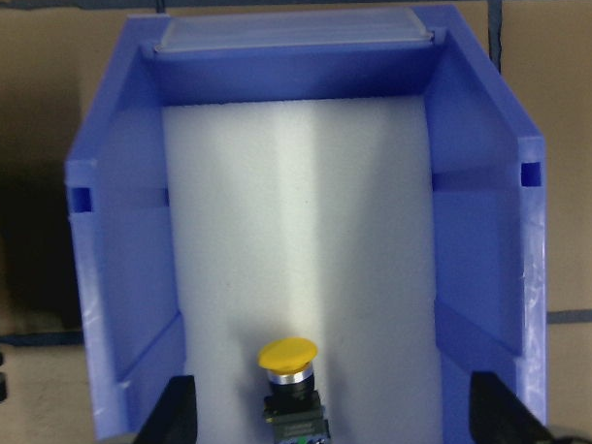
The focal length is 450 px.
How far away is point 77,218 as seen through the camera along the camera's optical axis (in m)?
0.189

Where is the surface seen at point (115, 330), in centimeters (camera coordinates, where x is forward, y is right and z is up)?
(20.2, -8.0, -4.8)

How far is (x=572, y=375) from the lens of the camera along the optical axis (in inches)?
13.36

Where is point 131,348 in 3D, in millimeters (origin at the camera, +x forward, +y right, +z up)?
(219, -80, -61)

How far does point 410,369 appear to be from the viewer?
30.6cm

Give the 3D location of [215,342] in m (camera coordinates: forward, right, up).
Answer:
(0.304, -0.054, -0.081)

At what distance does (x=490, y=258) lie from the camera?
22.9 cm

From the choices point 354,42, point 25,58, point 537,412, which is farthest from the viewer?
point 25,58

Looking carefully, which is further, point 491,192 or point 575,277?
point 575,277

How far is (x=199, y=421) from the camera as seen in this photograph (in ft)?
1.006

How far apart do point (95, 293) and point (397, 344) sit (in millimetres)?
198

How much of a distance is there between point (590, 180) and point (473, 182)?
0.151 m

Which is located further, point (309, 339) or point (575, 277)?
point (575, 277)

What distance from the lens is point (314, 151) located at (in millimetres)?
298

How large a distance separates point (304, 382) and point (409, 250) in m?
0.109

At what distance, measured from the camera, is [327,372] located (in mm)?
306

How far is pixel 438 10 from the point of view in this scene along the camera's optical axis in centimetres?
27.2

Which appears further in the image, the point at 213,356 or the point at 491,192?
the point at 213,356

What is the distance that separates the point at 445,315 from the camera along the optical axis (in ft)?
0.944

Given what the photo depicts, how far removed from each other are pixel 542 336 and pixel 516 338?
0.038 feet

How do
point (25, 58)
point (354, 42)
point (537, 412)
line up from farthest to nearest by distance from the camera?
point (25, 58) → point (354, 42) → point (537, 412)

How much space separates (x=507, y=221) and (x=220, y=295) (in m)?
0.181

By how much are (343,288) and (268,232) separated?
63mm
